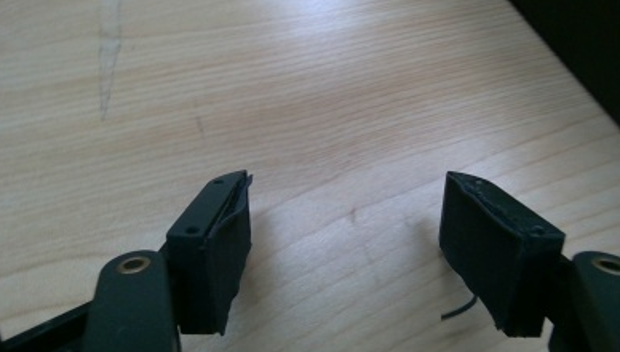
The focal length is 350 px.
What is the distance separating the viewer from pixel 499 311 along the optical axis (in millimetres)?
69

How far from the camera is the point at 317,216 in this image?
11.4 centimetres

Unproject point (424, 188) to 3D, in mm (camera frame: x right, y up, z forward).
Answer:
(38, -4, 116)

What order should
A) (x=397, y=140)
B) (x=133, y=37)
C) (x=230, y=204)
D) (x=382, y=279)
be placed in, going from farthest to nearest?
(x=133, y=37) → (x=397, y=140) → (x=382, y=279) → (x=230, y=204)

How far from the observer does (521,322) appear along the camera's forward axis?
6.7 centimetres

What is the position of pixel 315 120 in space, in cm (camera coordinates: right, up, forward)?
(0.2, 2.1, 13.0)

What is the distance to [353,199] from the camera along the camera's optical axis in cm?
11.6

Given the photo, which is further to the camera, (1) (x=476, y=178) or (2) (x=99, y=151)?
(2) (x=99, y=151)

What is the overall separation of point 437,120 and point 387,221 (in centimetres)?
4.4

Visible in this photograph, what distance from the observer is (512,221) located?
6.7cm

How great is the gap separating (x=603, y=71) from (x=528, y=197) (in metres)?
0.056

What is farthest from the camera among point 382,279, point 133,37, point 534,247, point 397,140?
point 133,37

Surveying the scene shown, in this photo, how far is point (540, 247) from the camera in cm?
6.2

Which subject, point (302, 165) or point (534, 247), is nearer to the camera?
point (534, 247)

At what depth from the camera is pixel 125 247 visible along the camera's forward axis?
11.2 cm

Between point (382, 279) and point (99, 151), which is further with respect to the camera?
point (99, 151)

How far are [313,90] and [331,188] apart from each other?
0.138ft

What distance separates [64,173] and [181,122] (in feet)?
0.145

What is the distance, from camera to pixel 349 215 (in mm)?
113

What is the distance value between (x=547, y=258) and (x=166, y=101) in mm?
131

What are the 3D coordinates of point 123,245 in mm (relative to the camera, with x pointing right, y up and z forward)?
(-60, -22, 112)

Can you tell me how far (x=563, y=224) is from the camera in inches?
4.28

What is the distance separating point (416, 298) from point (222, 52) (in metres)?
0.120
